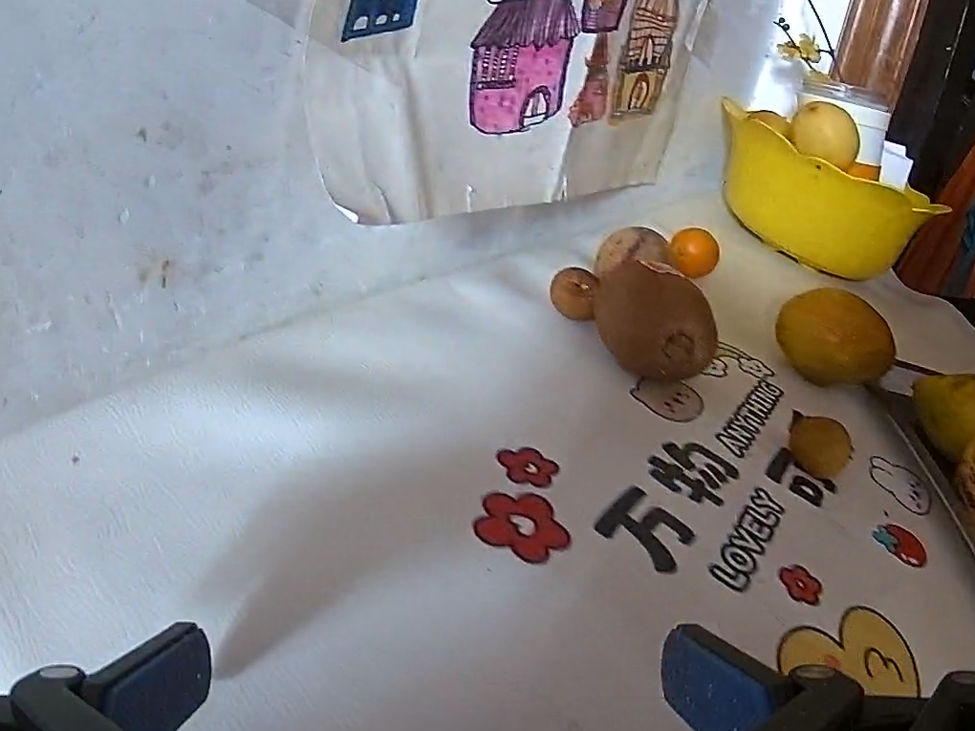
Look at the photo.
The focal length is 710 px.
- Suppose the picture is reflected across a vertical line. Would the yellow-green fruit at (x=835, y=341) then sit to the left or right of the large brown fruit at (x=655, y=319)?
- Left.
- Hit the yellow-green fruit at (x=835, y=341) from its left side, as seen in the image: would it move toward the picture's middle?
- No.
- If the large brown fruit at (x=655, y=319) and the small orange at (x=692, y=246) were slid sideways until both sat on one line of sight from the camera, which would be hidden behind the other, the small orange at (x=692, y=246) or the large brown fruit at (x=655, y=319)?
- The small orange.
